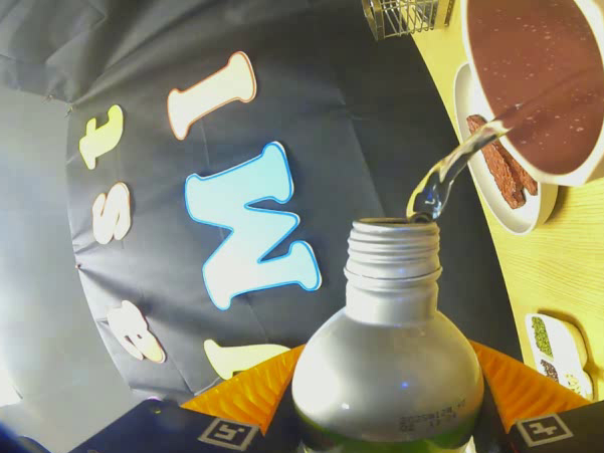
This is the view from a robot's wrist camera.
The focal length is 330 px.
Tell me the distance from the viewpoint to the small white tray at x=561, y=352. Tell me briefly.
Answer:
0.241 m, roughly.
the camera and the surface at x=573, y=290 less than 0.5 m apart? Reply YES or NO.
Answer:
YES
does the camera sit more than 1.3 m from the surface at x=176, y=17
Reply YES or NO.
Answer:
NO
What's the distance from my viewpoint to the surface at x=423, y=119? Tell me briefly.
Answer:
Approximately 0.563 m.
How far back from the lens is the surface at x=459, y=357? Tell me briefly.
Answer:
It's roughly 0.089 m from the lens.
